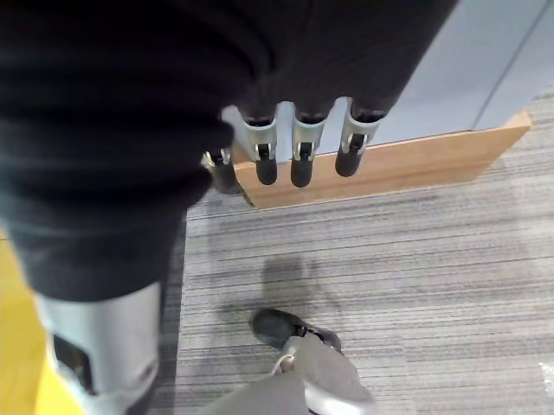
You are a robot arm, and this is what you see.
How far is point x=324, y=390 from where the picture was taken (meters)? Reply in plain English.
Along the camera's viewing axis, point x=324, y=390 is 0.253 m out.
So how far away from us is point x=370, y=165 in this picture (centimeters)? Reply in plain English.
In camera coordinates, point x=370, y=165 has a depth of 50.9 cm.
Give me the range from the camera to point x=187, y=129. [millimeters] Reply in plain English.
The camera sees point x=187, y=129 at a depth of 55 mm.
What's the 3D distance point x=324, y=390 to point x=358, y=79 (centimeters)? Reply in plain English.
Between point x=324, y=390 and point x=358, y=79, the distance is 26.0 cm.
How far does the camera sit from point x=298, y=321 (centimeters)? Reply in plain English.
In this image, the depth of point x=298, y=321 is roughly 54.7 cm.
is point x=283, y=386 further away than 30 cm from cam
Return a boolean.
False
